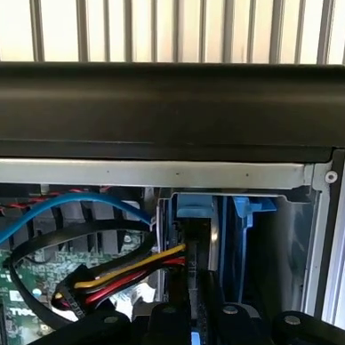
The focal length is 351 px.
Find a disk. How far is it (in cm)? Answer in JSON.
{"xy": [196, 214], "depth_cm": 15.6}
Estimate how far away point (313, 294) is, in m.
0.154
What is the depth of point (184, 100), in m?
0.135
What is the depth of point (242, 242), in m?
0.188
